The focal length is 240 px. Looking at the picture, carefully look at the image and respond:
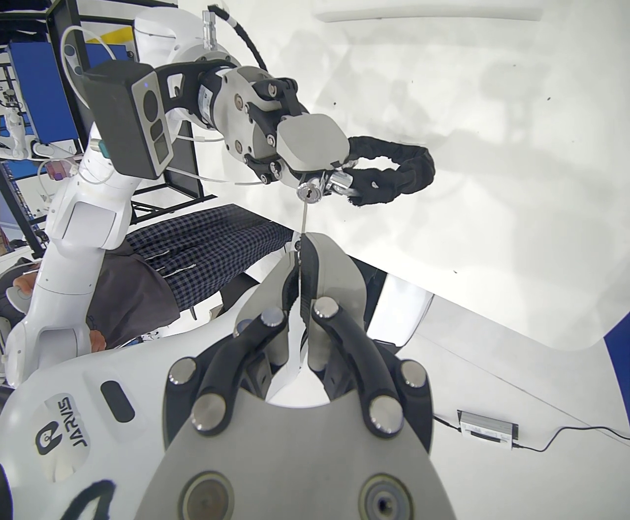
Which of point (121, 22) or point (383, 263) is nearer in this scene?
point (383, 263)

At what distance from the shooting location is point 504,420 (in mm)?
1148

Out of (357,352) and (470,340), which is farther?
(470,340)

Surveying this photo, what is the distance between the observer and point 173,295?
0.80 m

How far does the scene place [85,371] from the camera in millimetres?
336

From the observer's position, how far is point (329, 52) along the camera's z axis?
388 millimetres

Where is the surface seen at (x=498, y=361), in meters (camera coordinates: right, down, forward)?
(0.915, 0.515, 1.048)

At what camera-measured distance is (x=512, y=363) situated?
1014mm

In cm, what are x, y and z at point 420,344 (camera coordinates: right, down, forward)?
(63.1, 50.8, 126.7)

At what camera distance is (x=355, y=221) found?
505mm

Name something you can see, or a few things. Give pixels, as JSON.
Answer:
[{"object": "keyhole", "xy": [308, 193]}]

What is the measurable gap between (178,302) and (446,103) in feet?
2.97

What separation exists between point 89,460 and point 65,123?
2400 mm

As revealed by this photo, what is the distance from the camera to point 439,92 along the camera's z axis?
1.071 ft

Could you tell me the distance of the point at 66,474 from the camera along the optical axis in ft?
0.74

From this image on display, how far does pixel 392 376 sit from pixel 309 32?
52.8 centimetres

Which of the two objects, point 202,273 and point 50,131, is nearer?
point 202,273

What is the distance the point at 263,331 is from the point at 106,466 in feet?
1.14
